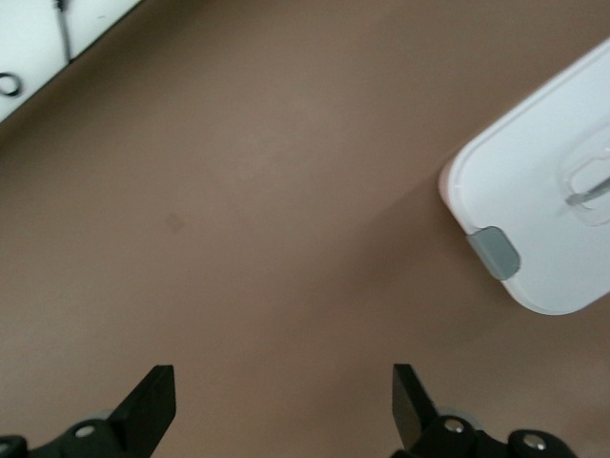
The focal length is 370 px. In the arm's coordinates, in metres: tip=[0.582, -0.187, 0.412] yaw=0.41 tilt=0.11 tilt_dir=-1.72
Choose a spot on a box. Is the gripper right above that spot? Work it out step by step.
Box: pixel (544, 210)
Where the gripper would land: (316, 225)
Offset right in the picture: about 0.260 m
Offset up in the picture: about 0.039 m
Picture right, in the arm's axes = (cos(yaw), sin(yaw)) = (cos(0.41), sin(0.41)) = (0.917, 0.399)
Picture up, in the arm's axes = (-sin(yaw), cos(yaw)) = (-0.399, 0.917)
Move = offset right * picture right + offset up * picture up = 0.260 * (0.917, 0.399) + 0.039 * (-0.399, 0.917) = (0.223, 0.140) m
Goal = tip + move = (0.582, -0.187) + (0.223, 0.140) = (0.805, -0.047) m
Distance to move = sqrt(0.223^2 + 0.140^2) = 0.263 m
Lined up (within 0.02 m)? 0.263 >= 0.02, so no
